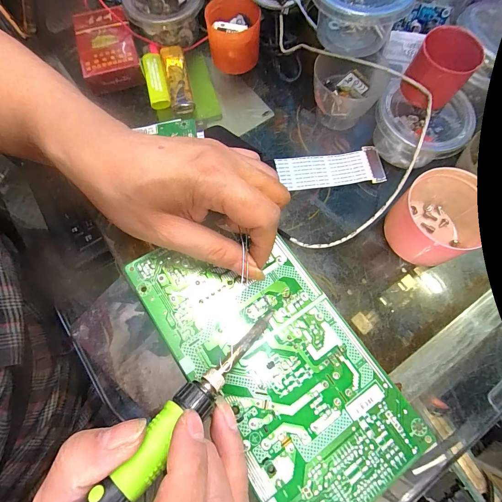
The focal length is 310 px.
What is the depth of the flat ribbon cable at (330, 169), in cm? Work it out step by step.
Edge pixels: (278, 178), (381, 163)
Actual size ~ 9.6 cm
Size in the image = sqrt((381 - 278)**2 + (178 - 163)**2) = 104 px
Distance from the camera = focal length * actual size / size in the image = 310 * 9.6 / 104 = 28.6 cm
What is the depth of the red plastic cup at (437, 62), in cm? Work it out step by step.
Edge pixels: (469, 31), (407, 102)
Actual size ~ 7.5 cm
Size in the image = sqrt((469 - 407)**2 + (102 - 31)**2) = 94 px
Distance from the camera = focal length * actual size / size in the image = 310 * 7.5 / 94 = 24.7 cm
